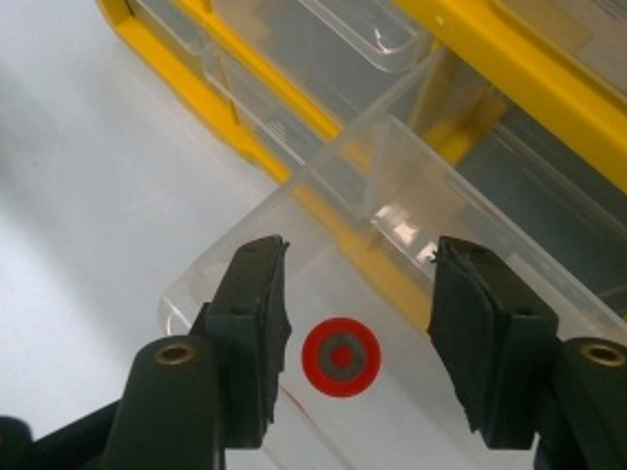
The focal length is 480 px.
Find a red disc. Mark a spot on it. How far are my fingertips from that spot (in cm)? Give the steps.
Where the fingertips would meet: pixel (359, 292), depth ≈ 11.2 cm
Red disc: pixel (341, 347), depth ≈ 17.8 cm
Ahead = object depth − fingertip depth = 17.8 − 11.2 = 6.6 cm
Right of the fingertips ≈ -0.2 cm
Down from the fingertips ≈ 2.4 cm
Total distance = √(ahead² + right² + down²) = √(6.6² + (-0.2)² + 2.4²) = 7.0 cm
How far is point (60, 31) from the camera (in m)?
0.365
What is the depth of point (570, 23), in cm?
10.8
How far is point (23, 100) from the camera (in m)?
0.348
